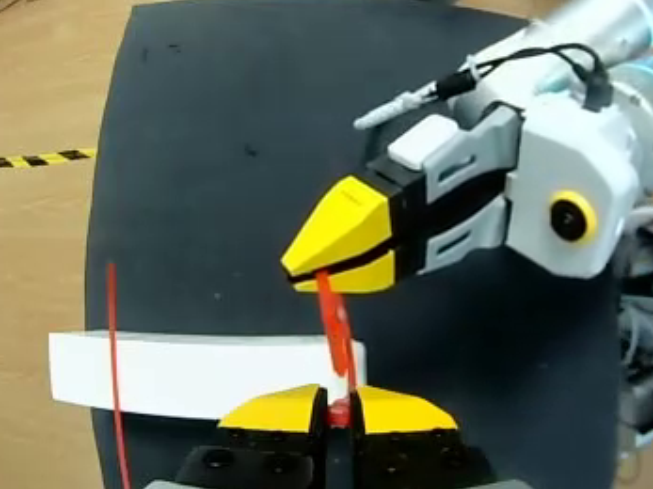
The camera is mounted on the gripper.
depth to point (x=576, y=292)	45.1 centimeters.
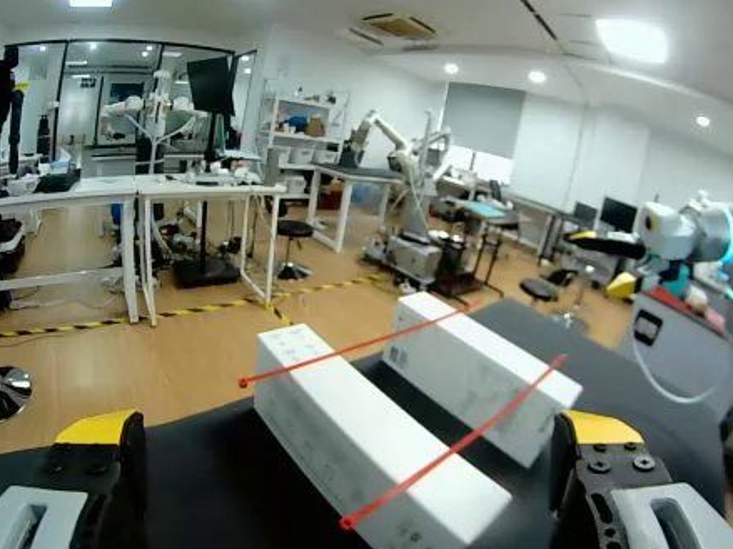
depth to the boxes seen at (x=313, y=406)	28.5 centimeters.
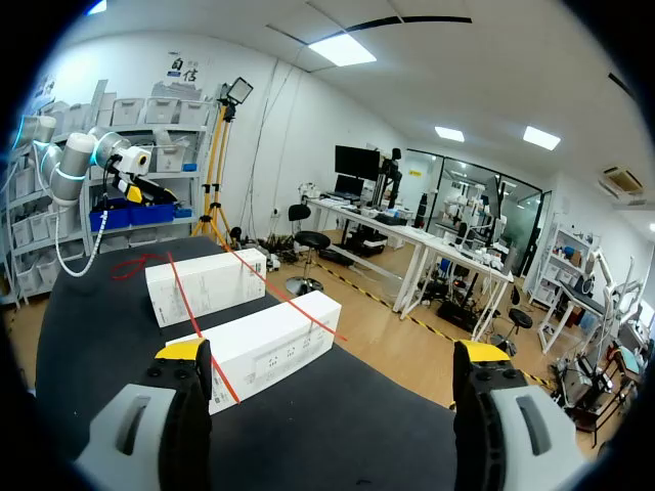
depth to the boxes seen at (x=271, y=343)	25.4 centimeters.
